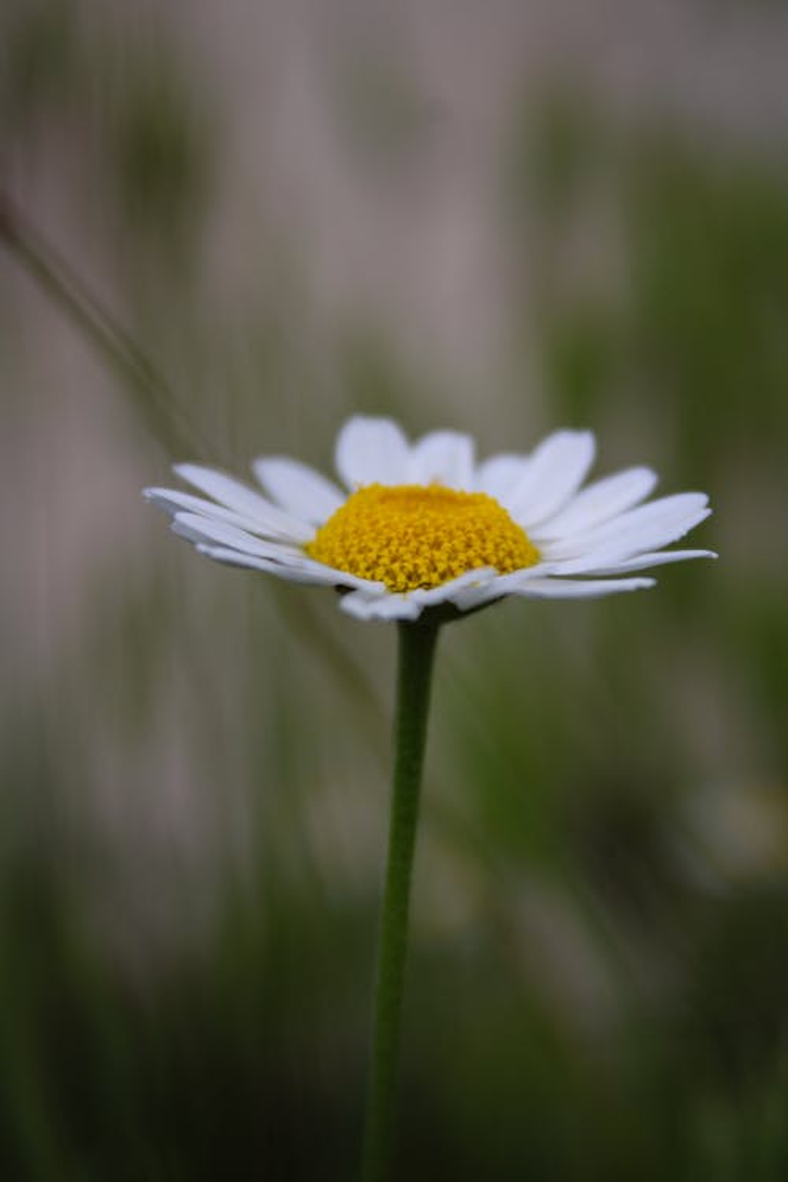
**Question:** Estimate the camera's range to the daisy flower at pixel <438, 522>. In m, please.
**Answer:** 0.117

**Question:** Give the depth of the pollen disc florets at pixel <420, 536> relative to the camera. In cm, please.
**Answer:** 11.6

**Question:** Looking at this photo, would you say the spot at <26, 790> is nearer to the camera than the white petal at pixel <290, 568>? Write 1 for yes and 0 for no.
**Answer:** 0

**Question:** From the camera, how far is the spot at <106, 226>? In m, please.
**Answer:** 0.159

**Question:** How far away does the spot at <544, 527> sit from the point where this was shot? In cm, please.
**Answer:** 12.9

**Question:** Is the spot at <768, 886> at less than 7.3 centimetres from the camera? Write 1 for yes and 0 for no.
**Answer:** 0

